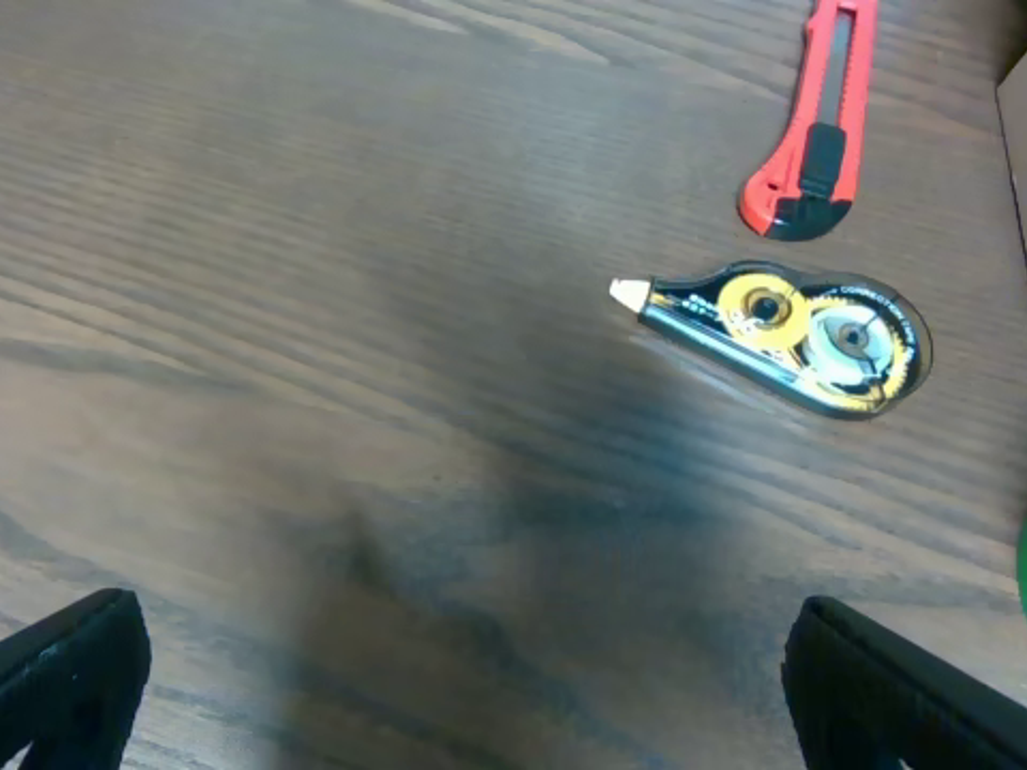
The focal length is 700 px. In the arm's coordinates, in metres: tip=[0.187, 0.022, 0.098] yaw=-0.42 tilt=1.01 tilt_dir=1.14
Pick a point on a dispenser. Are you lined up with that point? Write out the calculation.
Dispenser: at (790, 332)
Spot straight below the gripper: (454, 723)
Error right in the image: about 0.118 m
Error up in the image: about 0.124 m
Image right, in the arm's axes = (cos(yaw), sin(yaw)) = (cos(-0.42), sin(-0.42)) = (0.913, -0.408)
Image up, in the arm's axes = (-sin(yaw), cos(yaw)) = (0.408, 0.913)
Move = error right * image right + error up * image up = 0.118 * (0.913, -0.408) + 0.124 * (0.408, 0.913) = (0.158, 0.065) m
Goal = tip + move = (0.187, 0.022) + (0.158, 0.065) = (0.345, 0.087) m
Distance to move = sqrt(0.158^2 + 0.065^2) = 0.171 m
Lined up (within 0.02 m)? 0.171 >= 0.02, so no
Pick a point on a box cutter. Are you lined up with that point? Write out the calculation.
Box cutter: at (818, 129)
Spot straight below the gripper: (454, 723)
Error right in the image: about 0.151 m
Error up in the image: about 0.225 m
Image right, in the arm's axes = (cos(yaw), sin(yaw)) = (cos(-0.42), sin(-0.42)) = (0.913, -0.408)
Image up, in the arm's axes = (-sin(yaw), cos(yaw)) = (0.408, 0.913)
Move = error right * image right + error up * image up = 0.151 * (0.913, -0.408) + 0.225 * (0.408, 0.913) = (0.230, 0.144) m
Goal = tip + move = (0.187, 0.022) + (0.230, 0.144) = (0.417, 0.166) m
Distance to move = sqrt(0.230^2 + 0.144^2) = 0.271 m
Lined up (within 0.02 m)? 0.271 >= 0.02, so no
